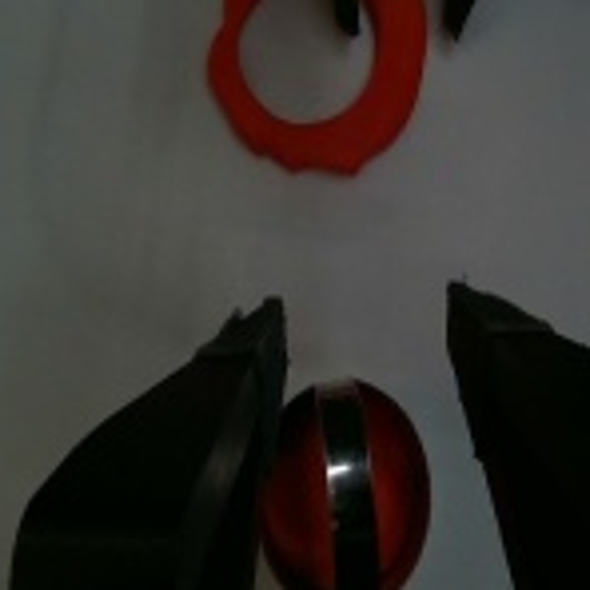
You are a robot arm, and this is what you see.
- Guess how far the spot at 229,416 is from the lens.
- I'd say 94 millimeters.
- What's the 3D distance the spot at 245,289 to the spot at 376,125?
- Roughly 71 millimeters.
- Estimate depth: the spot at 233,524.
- 114 millimeters.
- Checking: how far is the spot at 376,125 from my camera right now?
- The spot at 376,125 sits about 245 millimeters away.
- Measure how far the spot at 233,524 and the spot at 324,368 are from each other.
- 127 millimeters
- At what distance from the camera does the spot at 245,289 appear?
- 241 millimeters from the camera.
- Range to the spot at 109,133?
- Approximately 248 millimeters.
